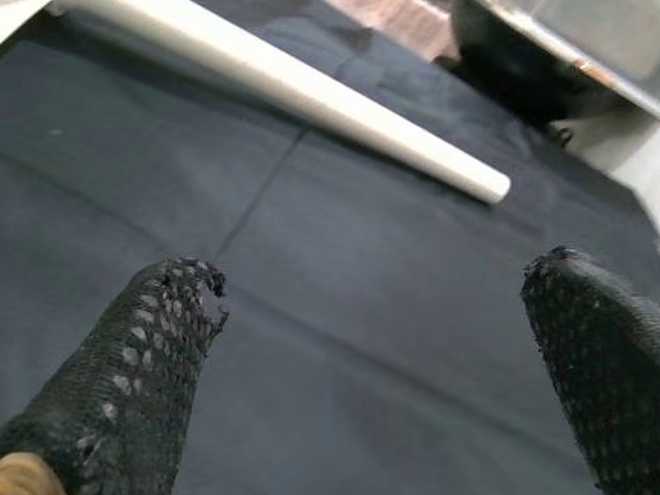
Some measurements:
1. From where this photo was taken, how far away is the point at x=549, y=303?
9.1 cm
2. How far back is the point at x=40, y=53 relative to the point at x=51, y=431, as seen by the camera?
23.8 cm
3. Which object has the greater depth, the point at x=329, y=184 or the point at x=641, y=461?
The point at x=329, y=184
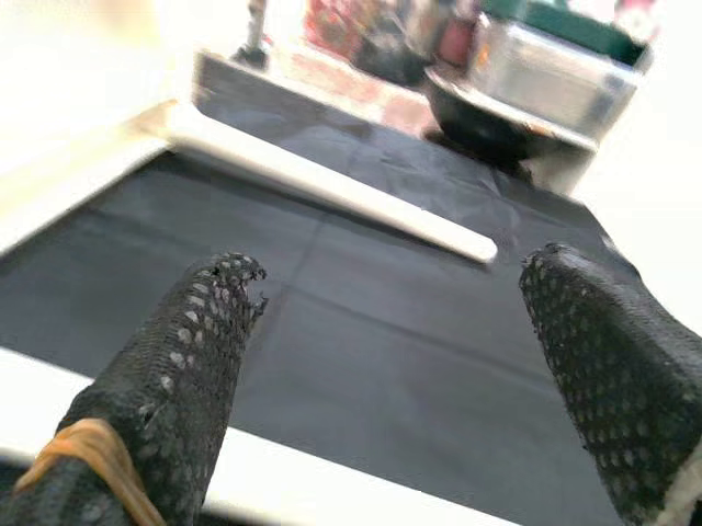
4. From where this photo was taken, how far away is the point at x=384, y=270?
41.6 cm
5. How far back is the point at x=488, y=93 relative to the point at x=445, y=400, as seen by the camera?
58.5 cm
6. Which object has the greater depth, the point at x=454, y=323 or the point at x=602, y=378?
The point at x=454, y=323
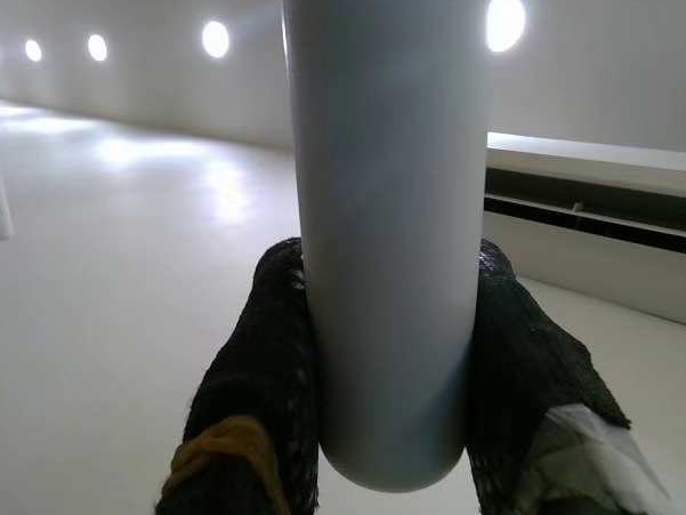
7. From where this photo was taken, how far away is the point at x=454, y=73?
5.7 cm
